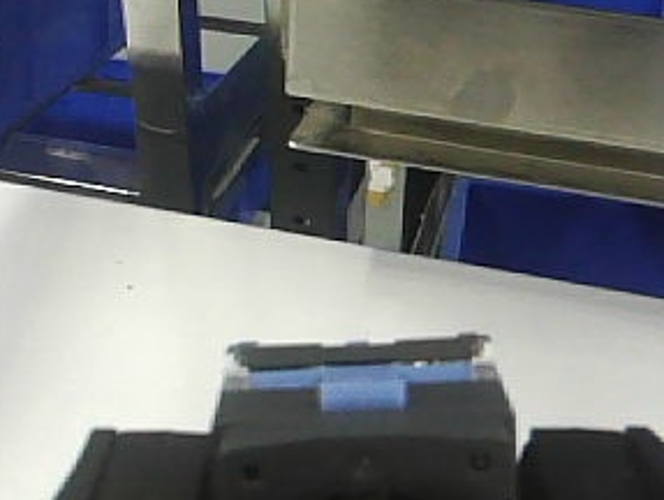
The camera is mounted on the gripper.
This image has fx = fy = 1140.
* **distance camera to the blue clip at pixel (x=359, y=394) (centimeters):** 11.6
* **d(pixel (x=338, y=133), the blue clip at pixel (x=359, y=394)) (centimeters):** 51.7
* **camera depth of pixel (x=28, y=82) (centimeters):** 86.2
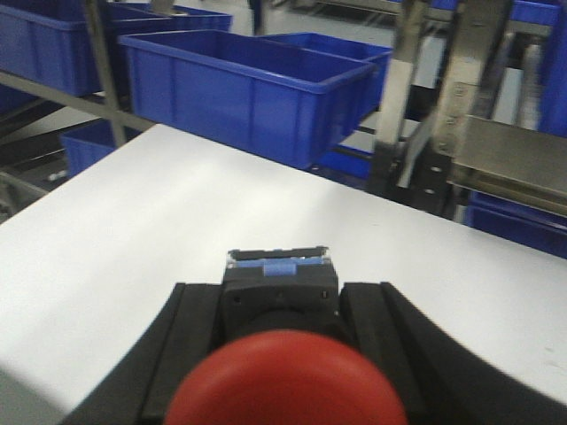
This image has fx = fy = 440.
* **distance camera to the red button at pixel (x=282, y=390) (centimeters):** 7.2
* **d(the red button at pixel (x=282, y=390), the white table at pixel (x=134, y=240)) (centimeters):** 58.5
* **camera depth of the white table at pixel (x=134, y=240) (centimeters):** 61.7
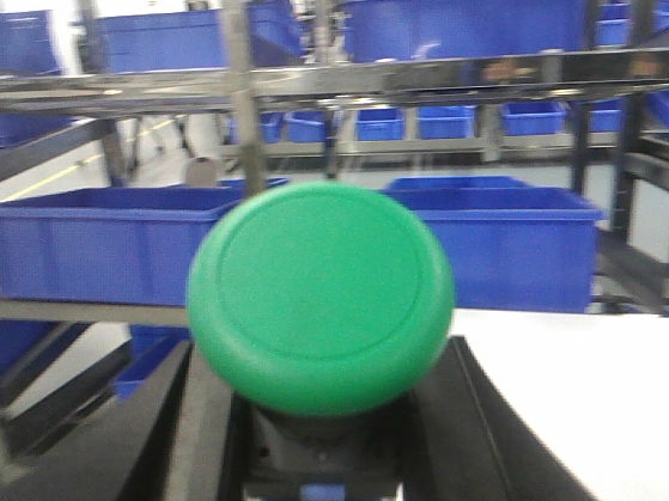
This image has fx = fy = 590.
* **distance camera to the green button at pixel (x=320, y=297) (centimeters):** 8.1
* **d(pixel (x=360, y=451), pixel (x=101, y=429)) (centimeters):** 3.9
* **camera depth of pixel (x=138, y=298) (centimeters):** 105.8
